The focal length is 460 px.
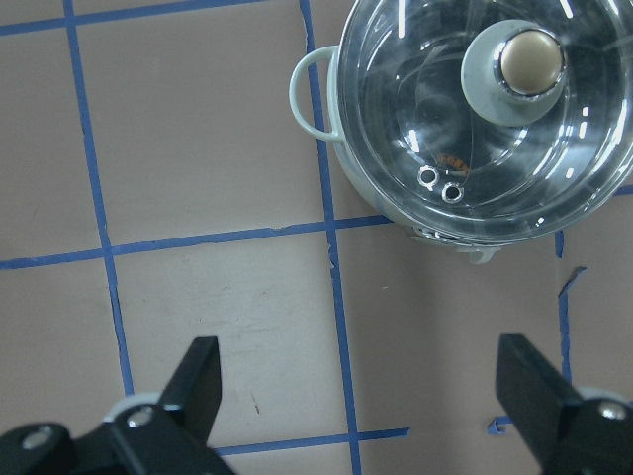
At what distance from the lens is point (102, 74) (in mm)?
474

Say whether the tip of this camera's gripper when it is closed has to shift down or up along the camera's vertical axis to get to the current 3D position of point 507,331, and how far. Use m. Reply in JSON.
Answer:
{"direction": "down", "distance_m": 0.064}

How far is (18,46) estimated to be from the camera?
1.546 feet

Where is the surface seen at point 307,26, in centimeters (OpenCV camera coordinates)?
(-1.8, -21.3, 46.8)

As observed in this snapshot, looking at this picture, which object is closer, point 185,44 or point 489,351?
point 185,44

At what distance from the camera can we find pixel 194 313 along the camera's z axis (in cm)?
50.0

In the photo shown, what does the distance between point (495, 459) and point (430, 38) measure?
1.462 feet

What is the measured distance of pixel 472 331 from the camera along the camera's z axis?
50.0 centimetres

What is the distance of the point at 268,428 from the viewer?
513 millimetres

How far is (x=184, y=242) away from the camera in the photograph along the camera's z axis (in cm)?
49.0

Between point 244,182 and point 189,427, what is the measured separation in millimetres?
390

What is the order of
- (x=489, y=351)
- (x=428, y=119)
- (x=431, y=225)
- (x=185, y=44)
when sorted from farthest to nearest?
(x=489, y=351) → (x=185, y=44) → (x=428, y=119) → (x=431, y=225)

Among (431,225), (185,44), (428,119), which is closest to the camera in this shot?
(431,225)

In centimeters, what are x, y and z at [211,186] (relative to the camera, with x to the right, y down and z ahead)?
(-11.9, -5.2, 48.5)

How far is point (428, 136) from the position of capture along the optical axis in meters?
0.388

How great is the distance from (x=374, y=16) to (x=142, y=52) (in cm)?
26.1

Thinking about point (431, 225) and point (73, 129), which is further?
point (73, 129)

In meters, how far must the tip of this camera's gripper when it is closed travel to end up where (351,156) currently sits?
0.220

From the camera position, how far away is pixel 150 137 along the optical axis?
48.0cm

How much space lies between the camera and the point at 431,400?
0.508 m

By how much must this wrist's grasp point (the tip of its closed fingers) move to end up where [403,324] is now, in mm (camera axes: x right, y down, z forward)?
(73, 56, 340)

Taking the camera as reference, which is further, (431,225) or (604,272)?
(604,272)

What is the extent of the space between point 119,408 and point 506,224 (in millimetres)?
446

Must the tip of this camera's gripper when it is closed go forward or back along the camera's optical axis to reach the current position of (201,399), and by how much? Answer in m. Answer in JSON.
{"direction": "back", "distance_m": 0.038}

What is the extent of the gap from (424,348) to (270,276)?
0.605 ft

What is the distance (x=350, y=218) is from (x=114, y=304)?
10.63 inches

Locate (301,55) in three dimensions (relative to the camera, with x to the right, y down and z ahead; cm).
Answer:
(-2.4, -18.3, 47.1)
